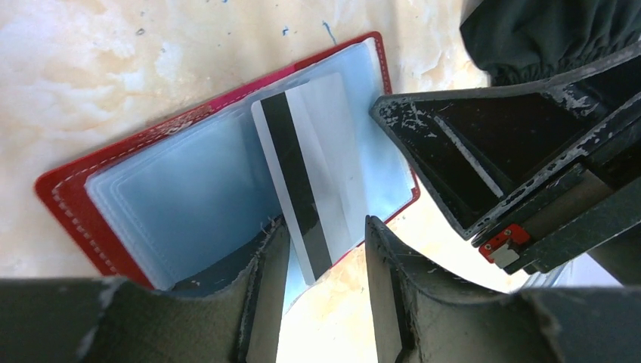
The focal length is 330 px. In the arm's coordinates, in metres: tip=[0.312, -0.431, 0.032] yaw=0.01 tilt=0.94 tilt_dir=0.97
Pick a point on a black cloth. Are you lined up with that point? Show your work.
Black cloth: pixel (533, 39)
Spot straight below the gripper: (316, 220)
Offset right in the image ≈ 0.173 m
Offset up in the image ≈ 0.106 m
Image right, in the arm's axes = (cos(yaw), sin(yaw)) = (cos(0.01), sin(0.01)) = (1.000, 0.010)
Image up, in the arm's axes = (-sin(yaw), cos(yaw)) = (-0.010, 1.000)
Move = offset right × image right + offset up × image up = 0.173 × (1.000, 0.010) + 0.106 × (-0.010, 1.000) = (0.172, 0.108) m
New position = tip + move = (0.312, -0.431) + (0.172, 0.108) = (0.484, -0.323) m
Distance to move = √(0.172² + 0.108²) = 0.203 m
Lined up (within 0.02 m)? 0.203 ≥ 0.02, so no
